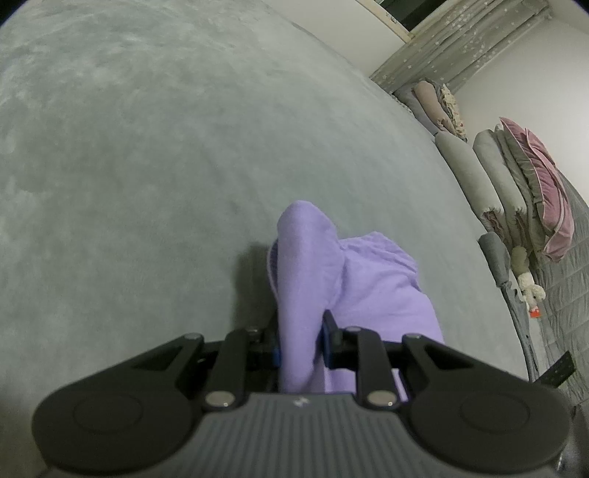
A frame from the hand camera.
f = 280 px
The grey bedspread at 147,166 has a depth from the camera of 130mm.
Relative to the camera, the purple garment at 368,287 sits at a depth of 180mm.
The range from the camera to the spot at pixel 272,293 is 144mm.
Given the spot at pixel 438,101 and the spot at pixel 438,180, the farther one from the lens is the spot at pixel 438,101.
The estimated depth of the spot at pixel 145,238 from the camera is 112mm.
The image puts the spot at pixel 168,303 at a depth of 106mm.
